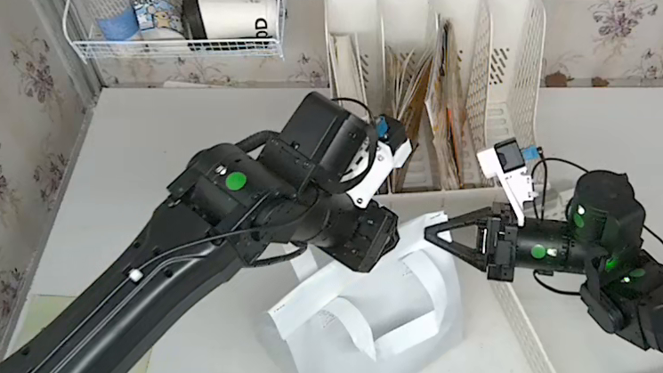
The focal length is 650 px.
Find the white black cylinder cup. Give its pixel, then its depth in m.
(206, 14), 0.936 m
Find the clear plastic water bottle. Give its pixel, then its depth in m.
(110, 11), 0.924 m
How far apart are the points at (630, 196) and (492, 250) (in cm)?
15.5
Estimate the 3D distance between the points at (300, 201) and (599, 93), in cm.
86.7
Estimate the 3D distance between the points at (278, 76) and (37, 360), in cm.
88.4
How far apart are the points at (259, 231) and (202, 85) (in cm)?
84.5
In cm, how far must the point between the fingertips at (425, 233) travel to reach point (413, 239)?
1.7
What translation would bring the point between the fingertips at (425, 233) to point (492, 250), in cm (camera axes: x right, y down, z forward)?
7.0, 1.4, -3.4
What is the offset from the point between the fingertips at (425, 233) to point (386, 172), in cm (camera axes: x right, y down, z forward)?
-4.5, -7.4, -10.0
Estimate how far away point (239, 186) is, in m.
0.472
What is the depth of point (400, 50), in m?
1.076
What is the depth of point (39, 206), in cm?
108.4
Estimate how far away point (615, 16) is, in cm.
117.2
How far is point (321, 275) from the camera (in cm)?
68.7
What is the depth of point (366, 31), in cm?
102.9
